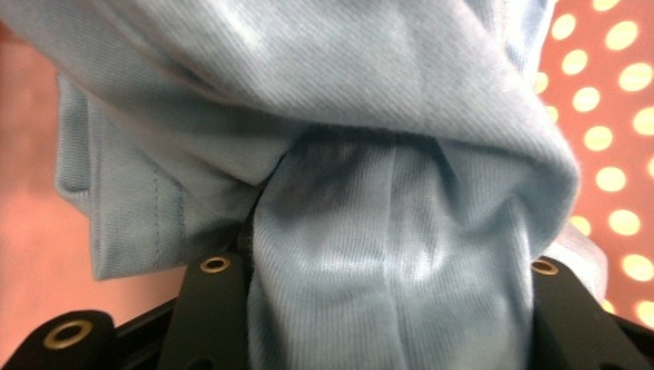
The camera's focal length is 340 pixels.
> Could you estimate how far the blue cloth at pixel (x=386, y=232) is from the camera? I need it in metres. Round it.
About 0.07 m.
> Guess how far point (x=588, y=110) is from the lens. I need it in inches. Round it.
About 5 in.
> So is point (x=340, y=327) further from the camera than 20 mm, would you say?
Yes.
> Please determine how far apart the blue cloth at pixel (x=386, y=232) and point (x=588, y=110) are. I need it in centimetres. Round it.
About 10 cm.
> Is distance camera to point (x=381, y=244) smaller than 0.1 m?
Yes.
